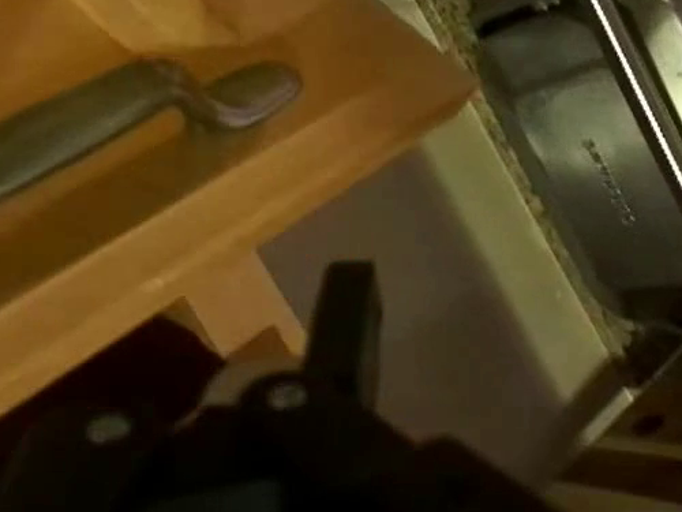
### Depth-wise, the surface at 503,206 or the surface at 618,254: which comes first?
The surface at 618,254.

### How far is the surface at 438,153 from where the picture was taken?
91.3 centimeters.

### which of the surface at 553,311 and the surface at 322,423 does the camera see from farther away
The surface at 553,311.

